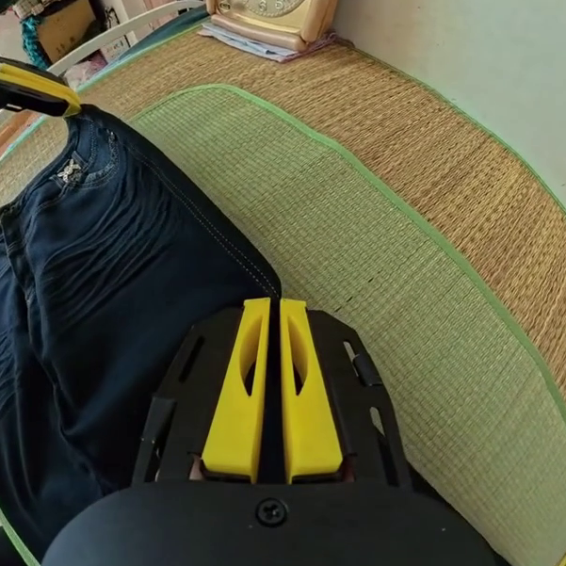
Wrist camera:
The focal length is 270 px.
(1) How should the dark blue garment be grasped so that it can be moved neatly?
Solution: Grip it firmly by its edges with both grippers and keep the fabric smooth to avoid bunching.
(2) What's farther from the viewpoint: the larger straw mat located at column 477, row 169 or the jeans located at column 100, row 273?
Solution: The larger straw mat.
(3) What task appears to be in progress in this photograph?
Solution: Handling or folding a garment.
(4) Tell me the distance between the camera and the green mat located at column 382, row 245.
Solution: 328 mm.
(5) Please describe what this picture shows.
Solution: Two grippers with yellow fingers are positioned at a dark blue pair of trousers lying on woven mats, with a clock-like object near a pale wall in the background.
